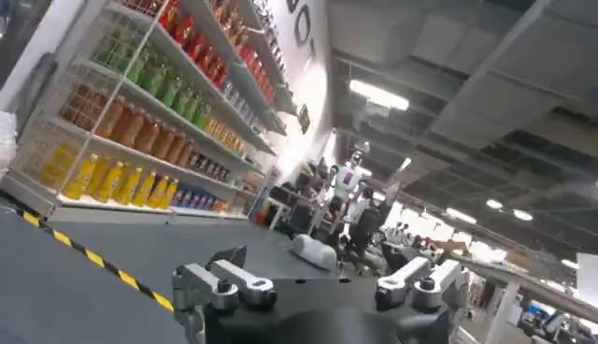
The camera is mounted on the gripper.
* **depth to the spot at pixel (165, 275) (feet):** 4.5
